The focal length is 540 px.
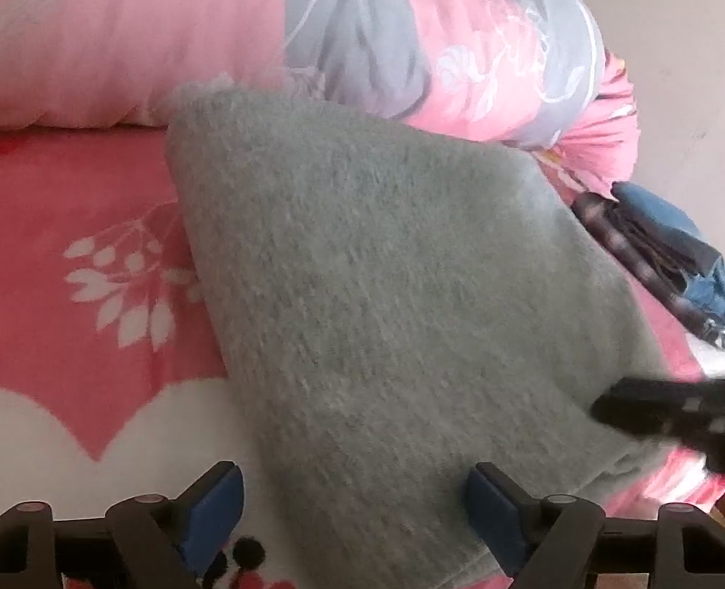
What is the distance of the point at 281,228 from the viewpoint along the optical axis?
0.20 m

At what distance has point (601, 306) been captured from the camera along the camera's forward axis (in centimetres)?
24.8

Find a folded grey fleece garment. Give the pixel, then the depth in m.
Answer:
(390,336), 0.184 m

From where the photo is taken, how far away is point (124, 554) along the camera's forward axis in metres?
0.07

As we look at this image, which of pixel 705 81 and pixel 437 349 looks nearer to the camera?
pixel 437 349

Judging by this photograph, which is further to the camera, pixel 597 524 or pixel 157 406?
pixel 157 406

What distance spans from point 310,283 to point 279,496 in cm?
7.5

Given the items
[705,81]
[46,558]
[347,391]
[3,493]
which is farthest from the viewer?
[705,81]

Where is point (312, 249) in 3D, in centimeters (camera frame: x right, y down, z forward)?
(-1.8, -1.7, 19.8)

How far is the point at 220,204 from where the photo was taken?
20.8 centimetres

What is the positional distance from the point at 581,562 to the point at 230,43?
354mm

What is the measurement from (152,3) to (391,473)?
289 mm

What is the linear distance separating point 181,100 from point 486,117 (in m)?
0.33

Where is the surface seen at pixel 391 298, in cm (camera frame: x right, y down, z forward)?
(1.1, 0.1, 19.5)

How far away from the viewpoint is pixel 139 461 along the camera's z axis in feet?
0.50

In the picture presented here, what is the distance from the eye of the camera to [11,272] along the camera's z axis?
0.617 feet

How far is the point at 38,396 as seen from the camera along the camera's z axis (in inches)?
6.02

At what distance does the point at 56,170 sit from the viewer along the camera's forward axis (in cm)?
25.8
